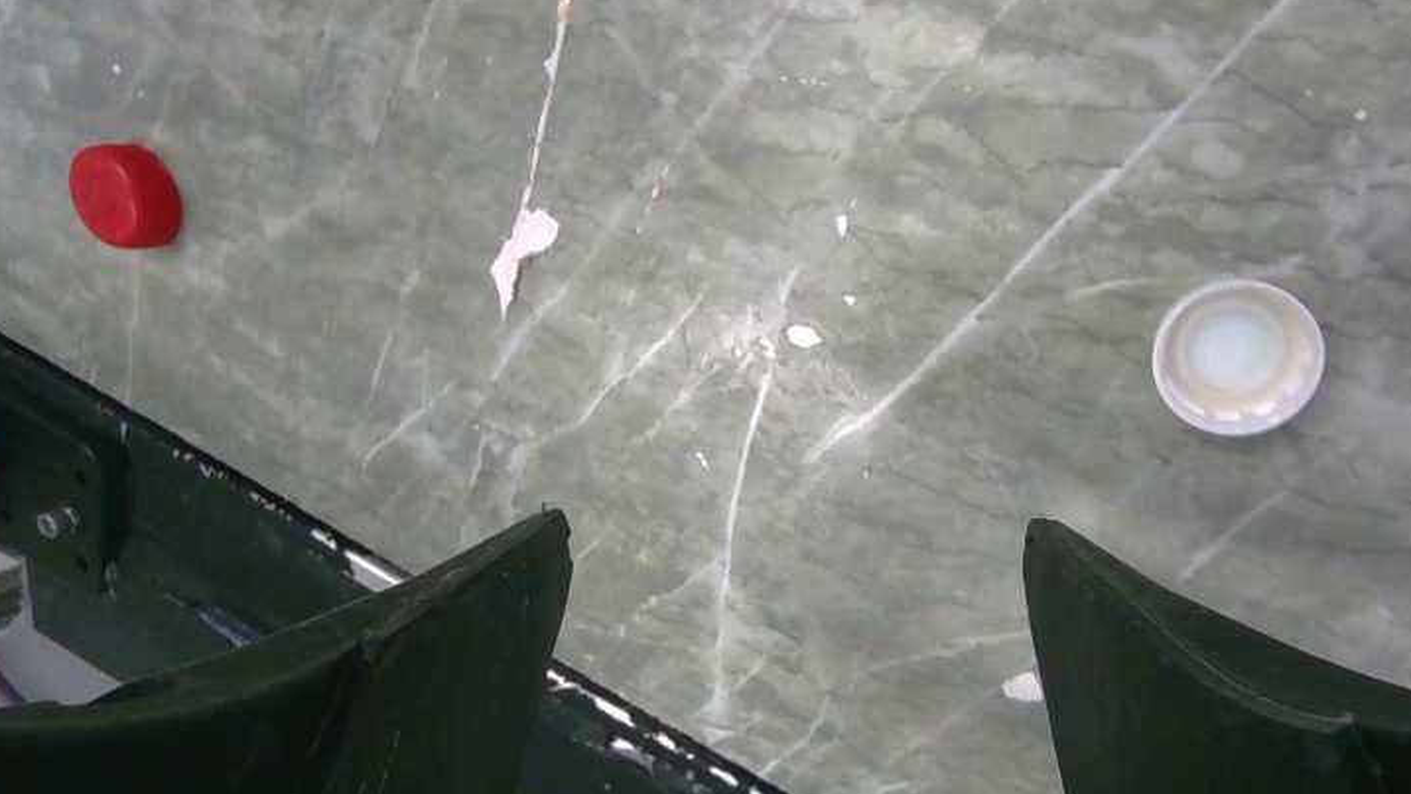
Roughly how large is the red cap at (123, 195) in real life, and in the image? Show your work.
Actual span ~ 3.2 cm
Opposite edges: (71, 195), (180, 195)
Span in the image = 180 - 71 = 109 px
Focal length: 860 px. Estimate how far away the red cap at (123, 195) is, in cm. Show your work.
Depth = focal length * actual span / span in the image = 860 * 3.2 / 109 = 25.2 cm
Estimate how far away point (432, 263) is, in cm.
24.3
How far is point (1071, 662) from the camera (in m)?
0.118
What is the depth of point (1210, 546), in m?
0.194
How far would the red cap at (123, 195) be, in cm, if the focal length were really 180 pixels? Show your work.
Depth = focal length * actual span / span in the image = 180 * 3.2 / 109 = 5.3 cm
